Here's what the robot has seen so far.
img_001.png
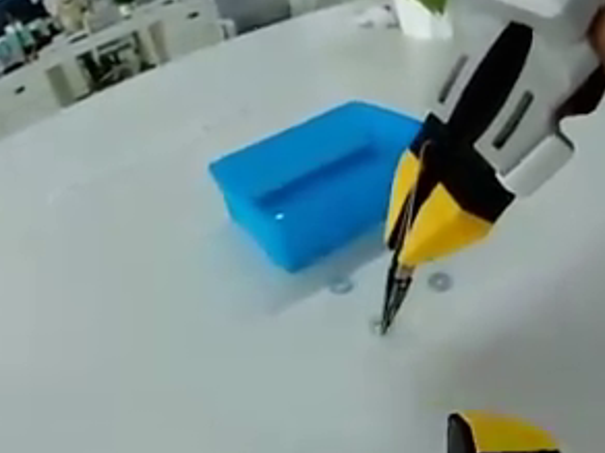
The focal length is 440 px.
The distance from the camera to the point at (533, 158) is 149 millimetres.
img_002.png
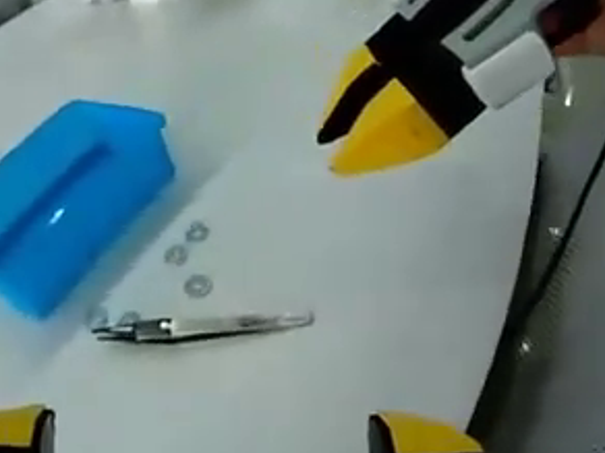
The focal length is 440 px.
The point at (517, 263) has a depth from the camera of 243 millimetres.
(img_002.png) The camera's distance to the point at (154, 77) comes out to 452 millimetres.
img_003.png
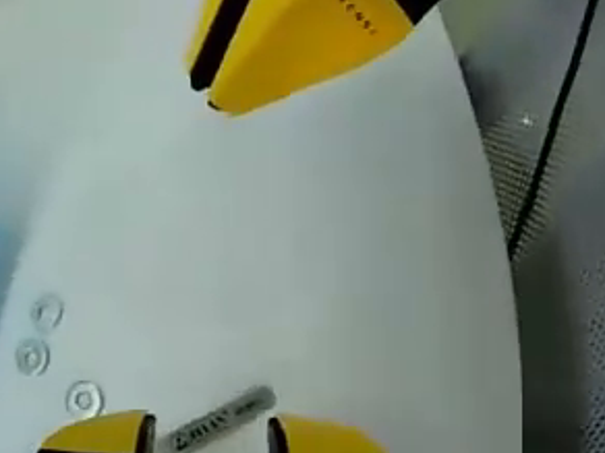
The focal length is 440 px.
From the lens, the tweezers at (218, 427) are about 145 millimetres away.
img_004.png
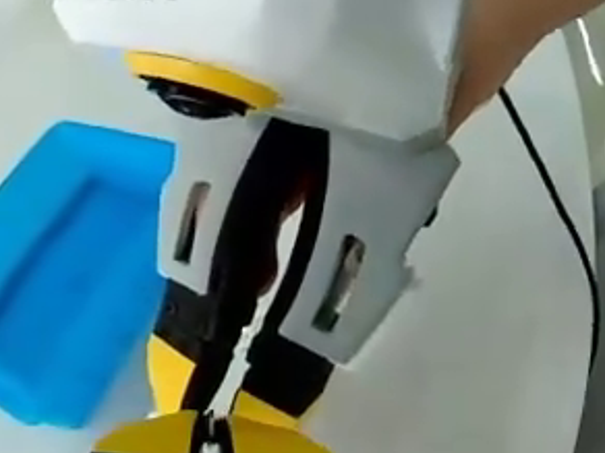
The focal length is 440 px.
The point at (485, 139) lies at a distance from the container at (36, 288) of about 332 millimetres.
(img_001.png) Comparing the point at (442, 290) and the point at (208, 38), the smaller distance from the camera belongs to the point at (442, 290).
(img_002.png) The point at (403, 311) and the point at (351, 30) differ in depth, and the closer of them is the point at (403, 311).
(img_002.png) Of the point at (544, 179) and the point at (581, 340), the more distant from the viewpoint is the point at (544, 179).
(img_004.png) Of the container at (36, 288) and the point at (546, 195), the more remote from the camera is the point at (546, 195).
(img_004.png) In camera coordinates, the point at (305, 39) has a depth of 58 millimetres.
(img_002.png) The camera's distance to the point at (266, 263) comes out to 265 millimetres.
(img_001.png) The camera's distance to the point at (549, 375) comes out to 209 millimetres.
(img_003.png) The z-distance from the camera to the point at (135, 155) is 204 millimetres.
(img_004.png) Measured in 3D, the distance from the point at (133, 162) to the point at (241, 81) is 215 millimetres.
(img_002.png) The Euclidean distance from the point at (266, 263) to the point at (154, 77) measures 302 millimetres.
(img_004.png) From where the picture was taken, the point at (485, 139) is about 311 millimetres away.
